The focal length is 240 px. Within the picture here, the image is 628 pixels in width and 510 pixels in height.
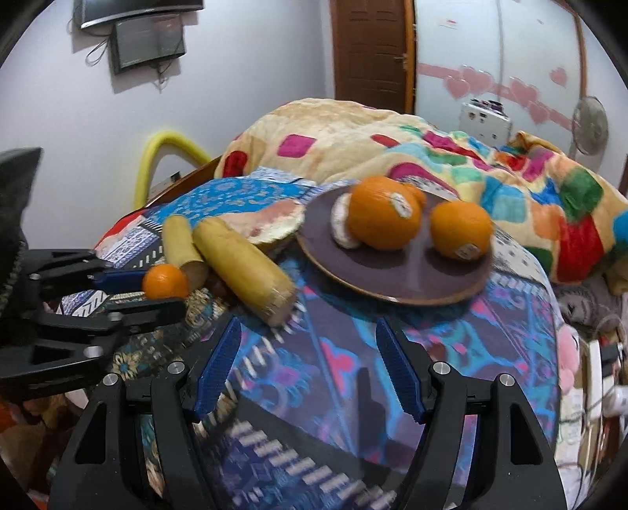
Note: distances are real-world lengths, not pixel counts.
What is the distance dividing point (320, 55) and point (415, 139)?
7.212ft

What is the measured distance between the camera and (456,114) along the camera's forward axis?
1343 mm

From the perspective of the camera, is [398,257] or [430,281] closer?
[430,281]

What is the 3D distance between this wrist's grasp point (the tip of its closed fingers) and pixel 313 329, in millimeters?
33

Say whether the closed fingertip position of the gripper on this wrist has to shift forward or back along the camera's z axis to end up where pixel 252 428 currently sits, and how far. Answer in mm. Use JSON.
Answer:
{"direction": "back", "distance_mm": 21}

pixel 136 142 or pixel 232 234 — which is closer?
pixel 232 234

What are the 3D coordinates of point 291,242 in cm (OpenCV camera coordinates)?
(-1.5, -1.7, 23.1)

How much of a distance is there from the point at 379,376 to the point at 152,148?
1303mm

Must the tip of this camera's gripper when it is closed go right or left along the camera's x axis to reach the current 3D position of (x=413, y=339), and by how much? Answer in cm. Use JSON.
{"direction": "right", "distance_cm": 7.1}

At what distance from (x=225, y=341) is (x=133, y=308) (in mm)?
63

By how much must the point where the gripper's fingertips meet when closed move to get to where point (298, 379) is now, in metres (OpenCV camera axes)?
(-0.006, 0.035, 0.003)

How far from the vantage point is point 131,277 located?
13.3 centimetres

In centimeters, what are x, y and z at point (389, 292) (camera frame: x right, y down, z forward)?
(5.6, 2.2, 15.9)

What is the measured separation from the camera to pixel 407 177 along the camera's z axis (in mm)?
370

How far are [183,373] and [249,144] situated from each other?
703 millimetres

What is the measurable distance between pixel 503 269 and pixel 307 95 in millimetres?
2453

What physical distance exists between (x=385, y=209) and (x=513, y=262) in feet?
0.535

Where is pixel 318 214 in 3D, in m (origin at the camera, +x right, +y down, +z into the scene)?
(0.012, -0.047, 0.244)

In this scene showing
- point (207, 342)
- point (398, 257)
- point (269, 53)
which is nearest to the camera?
point (207, 342)

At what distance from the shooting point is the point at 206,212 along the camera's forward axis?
298 mm

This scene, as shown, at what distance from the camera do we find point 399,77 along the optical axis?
69.66 inches

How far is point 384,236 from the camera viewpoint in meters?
0.181

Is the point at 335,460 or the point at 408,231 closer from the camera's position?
the point at 335,460

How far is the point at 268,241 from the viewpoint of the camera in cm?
20.1

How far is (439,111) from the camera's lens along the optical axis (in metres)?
1.413

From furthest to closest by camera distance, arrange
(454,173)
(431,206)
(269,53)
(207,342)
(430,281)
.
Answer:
(269,53), (454,173), (431,206), (430,281), (207,342)

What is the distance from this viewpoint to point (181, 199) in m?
0.340
